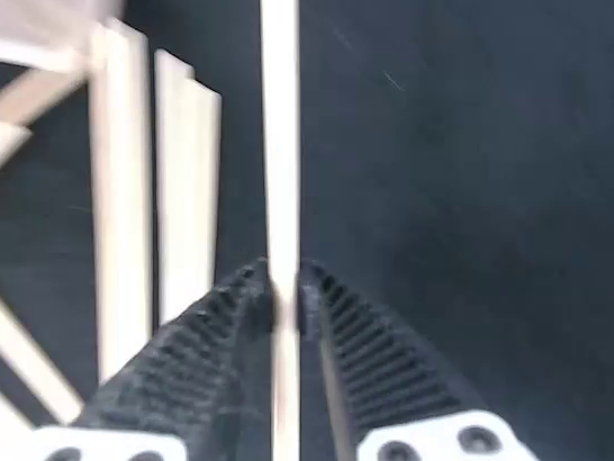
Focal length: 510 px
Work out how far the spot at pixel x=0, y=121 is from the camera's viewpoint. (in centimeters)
21.0 centimeters

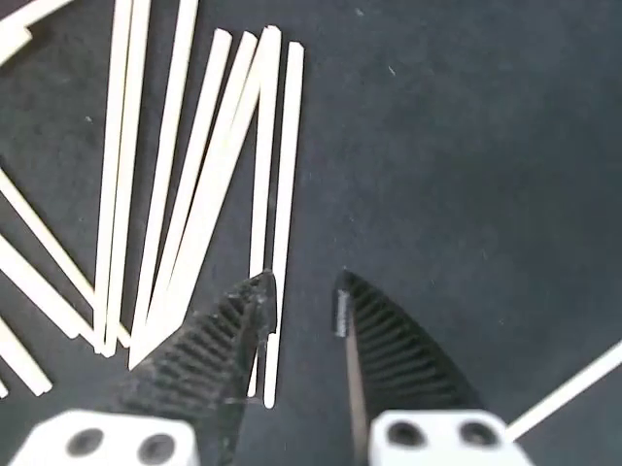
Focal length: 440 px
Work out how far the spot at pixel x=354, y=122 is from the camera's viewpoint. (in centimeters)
20.7 centimeters

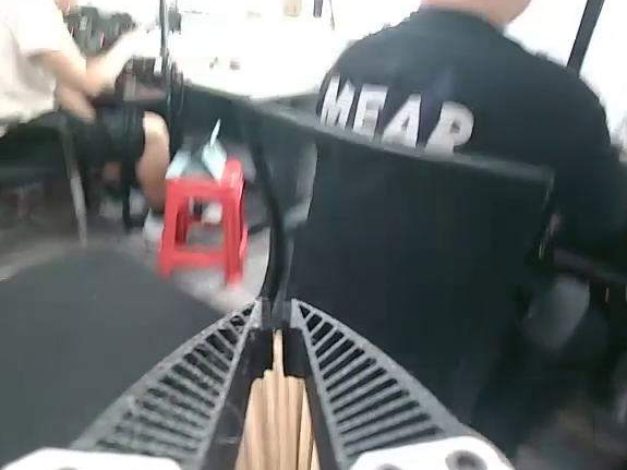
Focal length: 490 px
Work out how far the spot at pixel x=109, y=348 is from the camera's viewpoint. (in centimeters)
49.8 centimeters

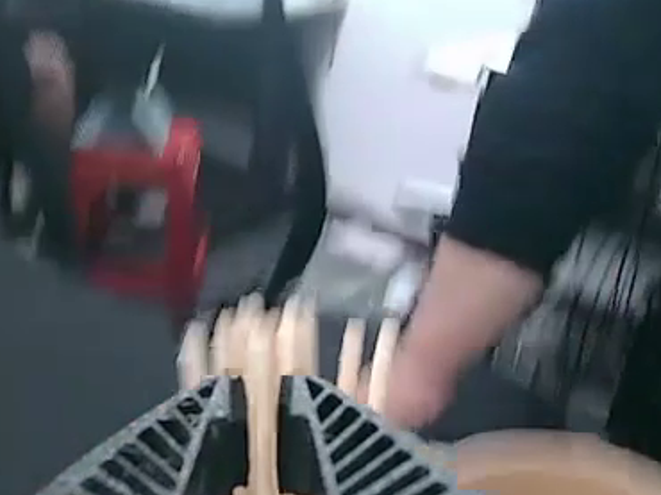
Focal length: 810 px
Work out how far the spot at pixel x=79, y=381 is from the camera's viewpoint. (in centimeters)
48.2 centimeters

